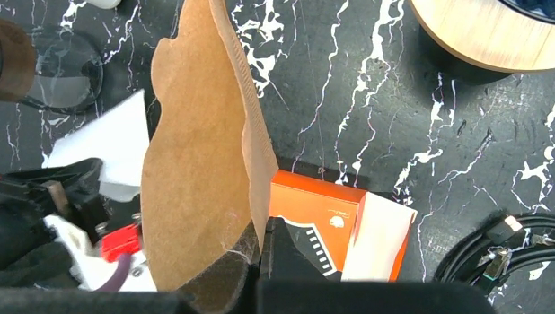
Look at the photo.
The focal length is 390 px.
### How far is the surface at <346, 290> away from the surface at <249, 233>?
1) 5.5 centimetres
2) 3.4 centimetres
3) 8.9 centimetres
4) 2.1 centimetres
3

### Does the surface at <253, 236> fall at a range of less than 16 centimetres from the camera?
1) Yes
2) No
1

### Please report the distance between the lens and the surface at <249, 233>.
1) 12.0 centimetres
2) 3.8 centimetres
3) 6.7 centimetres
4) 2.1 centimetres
1

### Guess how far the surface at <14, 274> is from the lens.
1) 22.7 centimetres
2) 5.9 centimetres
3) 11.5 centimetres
1

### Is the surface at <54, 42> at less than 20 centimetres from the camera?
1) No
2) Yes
1

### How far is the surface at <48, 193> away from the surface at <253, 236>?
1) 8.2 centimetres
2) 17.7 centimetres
2

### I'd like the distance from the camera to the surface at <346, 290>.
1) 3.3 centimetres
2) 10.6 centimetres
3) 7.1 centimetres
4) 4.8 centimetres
1

